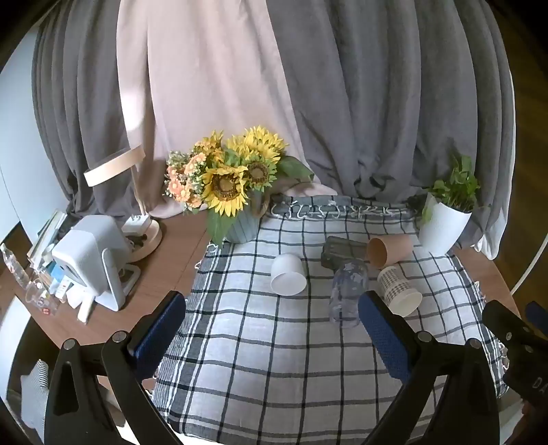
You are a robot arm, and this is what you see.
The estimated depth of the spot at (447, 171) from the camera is 451 mm.
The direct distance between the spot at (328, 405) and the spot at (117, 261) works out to 491 mm.
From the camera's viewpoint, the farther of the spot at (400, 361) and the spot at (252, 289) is the spot at (252, 289).
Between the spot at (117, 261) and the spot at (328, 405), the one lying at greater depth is the spot at (117, 261).
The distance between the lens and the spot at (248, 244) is 535 mm.
